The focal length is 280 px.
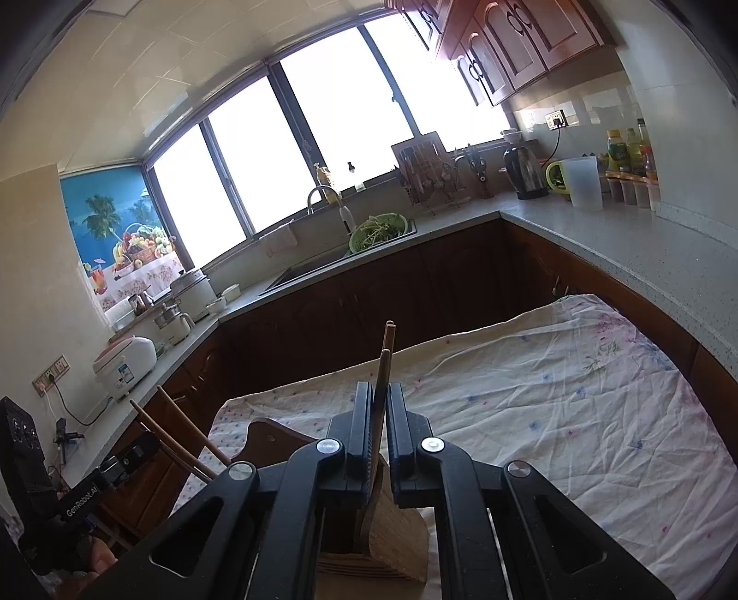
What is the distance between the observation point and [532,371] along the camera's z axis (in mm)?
337

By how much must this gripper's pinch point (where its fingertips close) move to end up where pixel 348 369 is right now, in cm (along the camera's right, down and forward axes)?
(-4.7, 5.6, 35.6)

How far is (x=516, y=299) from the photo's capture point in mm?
1132

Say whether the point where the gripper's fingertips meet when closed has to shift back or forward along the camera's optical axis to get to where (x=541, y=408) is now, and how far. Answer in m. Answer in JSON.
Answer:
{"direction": "forward", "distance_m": 0.153}

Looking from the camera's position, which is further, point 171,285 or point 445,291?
point 171,285

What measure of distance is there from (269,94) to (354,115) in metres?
0.65

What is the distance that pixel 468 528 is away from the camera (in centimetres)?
4.5

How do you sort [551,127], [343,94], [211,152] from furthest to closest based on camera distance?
[211,152] > [343,94] > [551,127]

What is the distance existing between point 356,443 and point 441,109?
1.90m

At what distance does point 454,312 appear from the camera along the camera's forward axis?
1.20 metres

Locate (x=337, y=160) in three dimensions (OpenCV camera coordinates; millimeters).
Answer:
(-233, -981, 1586)

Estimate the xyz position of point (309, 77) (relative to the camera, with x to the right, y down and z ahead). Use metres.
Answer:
(-0.434, -1.575, 1.342)

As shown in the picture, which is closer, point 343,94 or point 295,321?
point 295,321

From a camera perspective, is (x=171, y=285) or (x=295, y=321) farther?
(x=171, y=285)

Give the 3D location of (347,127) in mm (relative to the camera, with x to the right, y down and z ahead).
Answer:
(-172, -1190, 1496)

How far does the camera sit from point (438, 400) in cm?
37.2

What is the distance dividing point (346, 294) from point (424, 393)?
857 millimetres

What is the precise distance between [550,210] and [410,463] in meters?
0.95

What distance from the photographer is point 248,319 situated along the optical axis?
4.262ft

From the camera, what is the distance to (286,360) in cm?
138.6

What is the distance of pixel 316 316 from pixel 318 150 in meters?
1.10

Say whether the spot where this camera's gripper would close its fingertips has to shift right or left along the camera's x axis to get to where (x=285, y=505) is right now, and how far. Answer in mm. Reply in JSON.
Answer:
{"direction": "left", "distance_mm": 21}

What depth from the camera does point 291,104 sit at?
4.687 ft

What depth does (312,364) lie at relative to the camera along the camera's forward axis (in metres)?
1.38

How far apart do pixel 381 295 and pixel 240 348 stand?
80.4 cm

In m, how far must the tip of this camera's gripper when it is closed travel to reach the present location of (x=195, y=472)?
0.18

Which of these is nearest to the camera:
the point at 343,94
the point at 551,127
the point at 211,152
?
the point at 551,127
